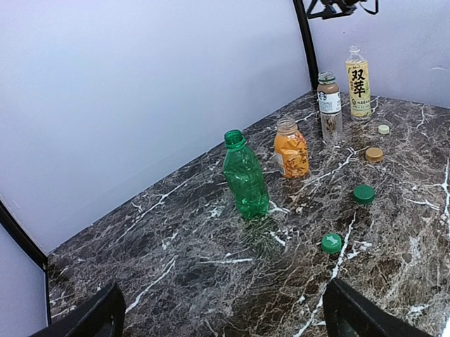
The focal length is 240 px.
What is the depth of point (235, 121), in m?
0.78
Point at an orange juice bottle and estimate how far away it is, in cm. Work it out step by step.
Pixel: (291, 149)
Edge pixels: (286, 116), (295, 178)
Size in pixels = sqrt((295 - 286)**2 + (178 - 116)**2) = 63 px
Actual size ~ 12.5 cm
Distance from the camera = focal length * actual size / size in pixels = 240 * 12.5 / 63 = 47.6 cm
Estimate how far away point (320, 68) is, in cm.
94.2
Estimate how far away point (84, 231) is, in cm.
53.9
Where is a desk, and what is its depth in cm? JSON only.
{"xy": [211, 281], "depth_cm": 33.2}
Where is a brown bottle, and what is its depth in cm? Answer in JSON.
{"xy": [328, 105], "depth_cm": 49.5}
